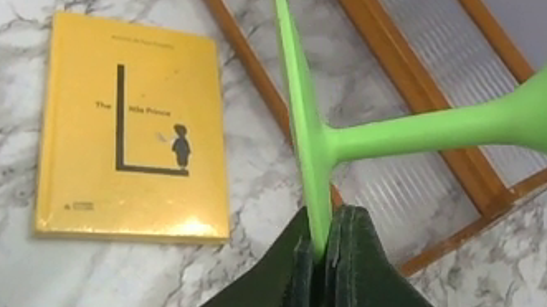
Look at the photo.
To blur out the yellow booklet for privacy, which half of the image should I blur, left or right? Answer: Left
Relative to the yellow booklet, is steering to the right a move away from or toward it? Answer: Away from
